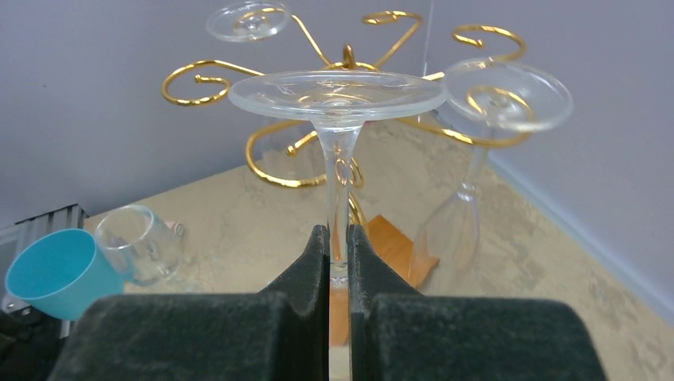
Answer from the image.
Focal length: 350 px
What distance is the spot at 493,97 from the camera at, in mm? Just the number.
196
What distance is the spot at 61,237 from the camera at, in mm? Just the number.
375
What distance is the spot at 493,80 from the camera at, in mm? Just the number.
204
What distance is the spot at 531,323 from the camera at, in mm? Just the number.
33
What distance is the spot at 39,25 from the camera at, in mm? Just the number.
441
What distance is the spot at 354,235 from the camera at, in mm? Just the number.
125
